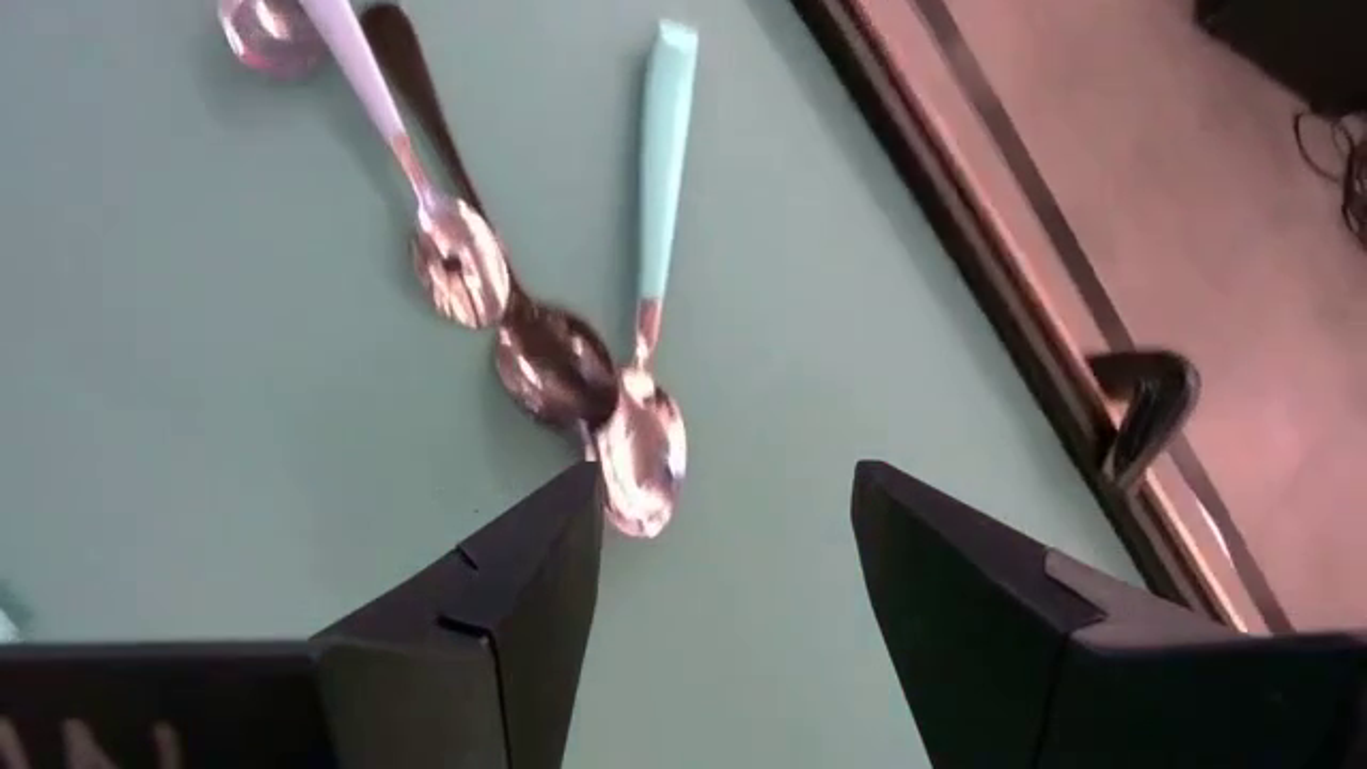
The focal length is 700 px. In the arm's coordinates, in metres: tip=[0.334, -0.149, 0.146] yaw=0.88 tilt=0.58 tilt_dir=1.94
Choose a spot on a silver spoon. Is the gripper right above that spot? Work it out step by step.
Silver spoon: at (643, 436)
Going straight down, the gripper lands at: (581, 488)
Offset right in the image: about 0.021 m
Offset up in the image: about 0.019 m
Image right, in the arm's axes = (cos(yaw), sin(yaw)) = (cos(0.88), sin(0.88)) = (0.637, 0.771)
Image up, in the arm's axes = (-sin(yaw), cos(yaw)) = (-0.771, 0.637)
Move = offset right * image right + offset up * image up = 0.021 * (0.637, 0.771) + 0.019 * (-0.771, 0.637) = (-0.001, 0.028) m
New position = tip + move = (0.334, -0.149) + (-0.001, 0.028) = (0.333, -0.121) m
Distance to move = sqrt((-0.001)^2 + 0.028^2) = 0.028 m
Lined up (within 0.02 m)? 0.028 >= 0.02, so no
